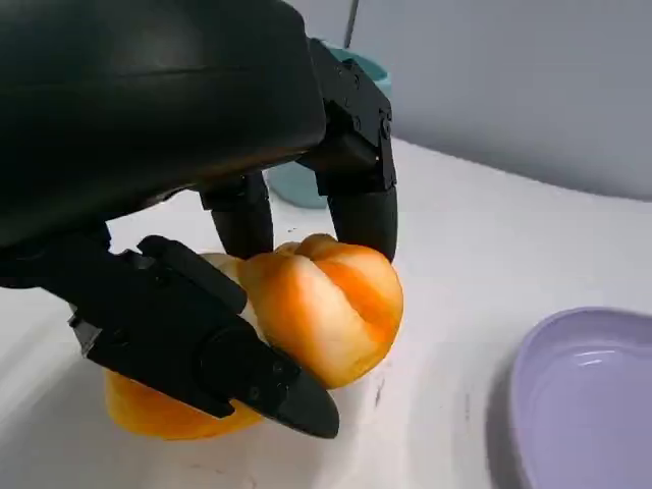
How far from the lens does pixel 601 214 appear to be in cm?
39.2

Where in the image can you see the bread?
(326, 306)

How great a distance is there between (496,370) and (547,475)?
56 millimetres

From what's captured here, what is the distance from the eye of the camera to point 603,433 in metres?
0.20

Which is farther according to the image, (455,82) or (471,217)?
(455,82)

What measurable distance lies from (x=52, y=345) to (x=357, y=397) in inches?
5.75

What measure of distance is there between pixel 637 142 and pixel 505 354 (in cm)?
32.2

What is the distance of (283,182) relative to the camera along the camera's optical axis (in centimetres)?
29.7

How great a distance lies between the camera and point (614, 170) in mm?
425

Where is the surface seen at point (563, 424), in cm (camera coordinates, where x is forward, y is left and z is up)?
(19.8, -11.6, -8.9)

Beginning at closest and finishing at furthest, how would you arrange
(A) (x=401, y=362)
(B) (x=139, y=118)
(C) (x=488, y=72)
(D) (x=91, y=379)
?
1. (B) (x=139, y=118)
2. (D) (x=91, y=379)
3. (A) (x=401, y=362)
4. (C) (x=488, y=72)

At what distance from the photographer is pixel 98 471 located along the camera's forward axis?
15.1 centimetres

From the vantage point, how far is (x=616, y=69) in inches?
14.66

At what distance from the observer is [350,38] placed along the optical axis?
16.19 inches

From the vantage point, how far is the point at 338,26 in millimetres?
406

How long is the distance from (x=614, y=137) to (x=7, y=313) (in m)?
0.52

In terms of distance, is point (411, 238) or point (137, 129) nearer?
point (137, 129)

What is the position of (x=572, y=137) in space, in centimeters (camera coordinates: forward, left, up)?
(41.7, -25.2, 11.5)
